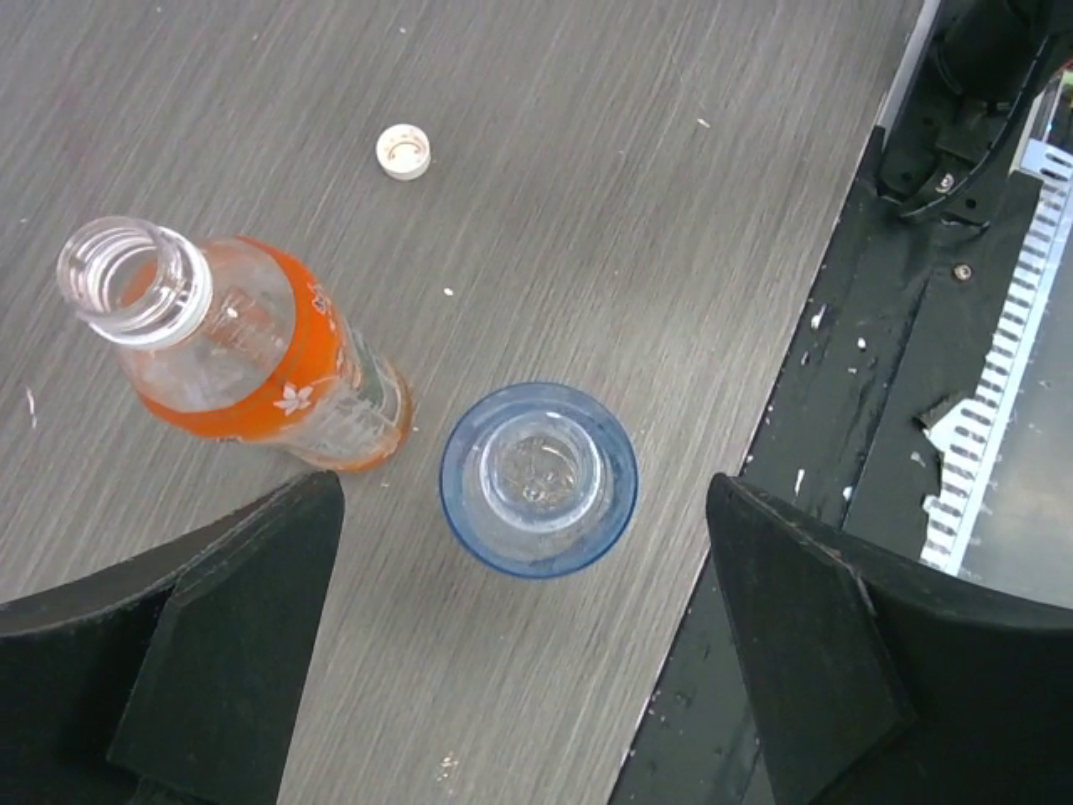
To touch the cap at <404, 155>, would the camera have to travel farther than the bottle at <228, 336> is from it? yes
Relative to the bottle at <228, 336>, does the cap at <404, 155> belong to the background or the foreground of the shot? the background
